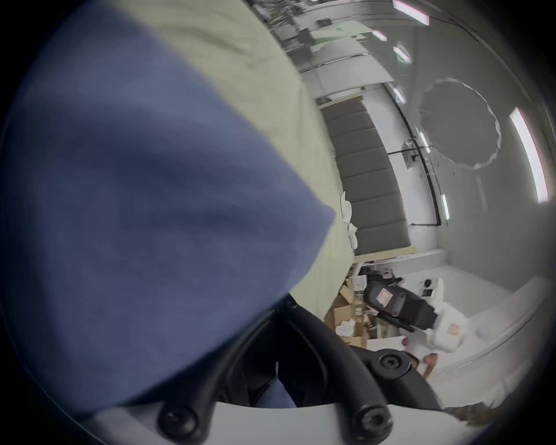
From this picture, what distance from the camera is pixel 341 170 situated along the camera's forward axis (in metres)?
0.966

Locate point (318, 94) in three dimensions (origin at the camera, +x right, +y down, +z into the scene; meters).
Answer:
(0.686, -2.166, 2.149)

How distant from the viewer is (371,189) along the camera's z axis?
867 millimetres

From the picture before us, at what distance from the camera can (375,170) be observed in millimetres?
855

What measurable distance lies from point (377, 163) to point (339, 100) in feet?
2.030

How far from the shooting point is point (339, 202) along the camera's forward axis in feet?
2.284

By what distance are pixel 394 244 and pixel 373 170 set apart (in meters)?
0.459

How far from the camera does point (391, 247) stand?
794 mm

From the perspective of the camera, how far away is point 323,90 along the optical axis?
2.114 meters

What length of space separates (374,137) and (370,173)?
26.7 cm

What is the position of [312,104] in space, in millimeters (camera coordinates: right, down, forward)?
(185, -629, 715)

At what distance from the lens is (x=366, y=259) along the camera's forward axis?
34.11 inches

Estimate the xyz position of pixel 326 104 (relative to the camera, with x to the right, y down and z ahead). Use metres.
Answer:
(0.386, -0.944, 1.047)

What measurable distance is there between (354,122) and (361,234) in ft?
2.525

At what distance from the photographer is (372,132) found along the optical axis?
0.865 metres

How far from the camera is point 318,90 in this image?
84.71 inches

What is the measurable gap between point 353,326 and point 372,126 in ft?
5.785

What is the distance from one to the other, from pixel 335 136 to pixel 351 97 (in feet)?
1.327
